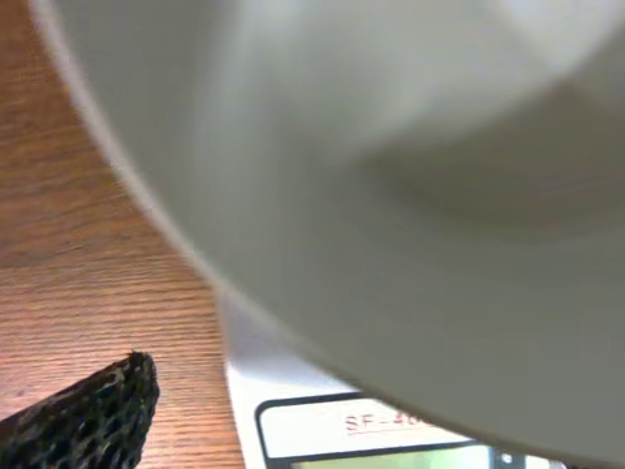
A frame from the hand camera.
If I want the jaws centered on the scale seen at x=322, y=424 vertically in the wrist view, how far up or down do I go? Report lengths in centimetres. A rough figure will do.
down: 2
Quick one: lateral offset from the jaws to the scale seen at x=322, y=424? Report lengths in centimetres. A rough figure will do.
left: 1
